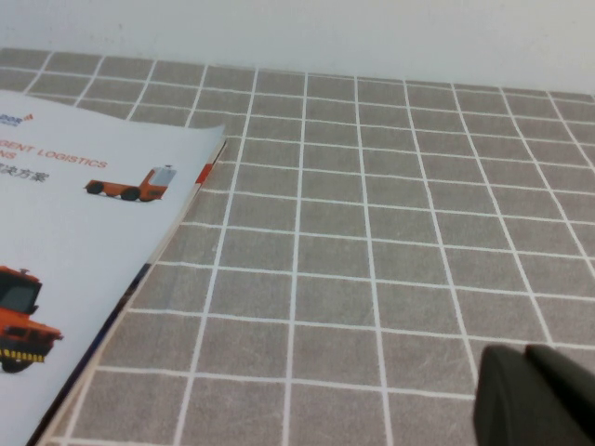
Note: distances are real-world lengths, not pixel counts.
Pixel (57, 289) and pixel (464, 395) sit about twenty-two centimetres from each other.
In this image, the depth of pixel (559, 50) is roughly fifty-four centimetres.
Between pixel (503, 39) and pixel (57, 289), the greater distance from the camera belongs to pixel (503, 39).
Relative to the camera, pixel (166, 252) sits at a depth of thirty-four centimetres.
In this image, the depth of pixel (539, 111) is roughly fifty-three centimetres.
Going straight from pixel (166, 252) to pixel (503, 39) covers thirty-eight centimetres.
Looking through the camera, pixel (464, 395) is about twenty-eight centimetres away.
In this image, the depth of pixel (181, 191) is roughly thirty-nine centimetres.
